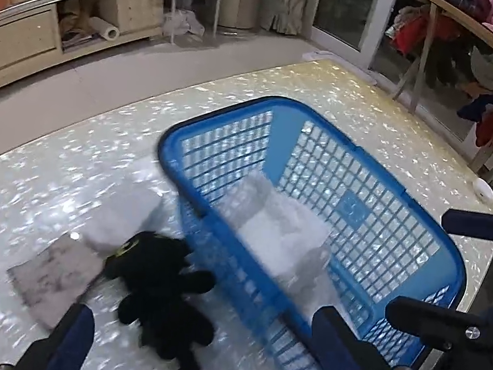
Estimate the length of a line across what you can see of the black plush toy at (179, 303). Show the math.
True span ≈ 9.0 cm
Edge pixels: (140, 335), (214, 276)
Span in pixels = √((214 − 140)² + (335 − 276)²) = 95 px
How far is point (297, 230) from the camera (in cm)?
30.1
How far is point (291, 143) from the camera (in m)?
0.35
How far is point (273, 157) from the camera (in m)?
0.37
